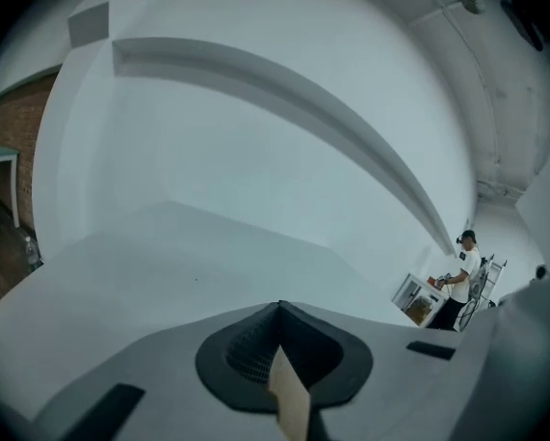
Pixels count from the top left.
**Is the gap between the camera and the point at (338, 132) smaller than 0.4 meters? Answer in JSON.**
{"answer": false}

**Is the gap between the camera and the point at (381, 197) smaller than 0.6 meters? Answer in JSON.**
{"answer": false}

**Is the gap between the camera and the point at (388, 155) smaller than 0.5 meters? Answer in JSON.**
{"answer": false}

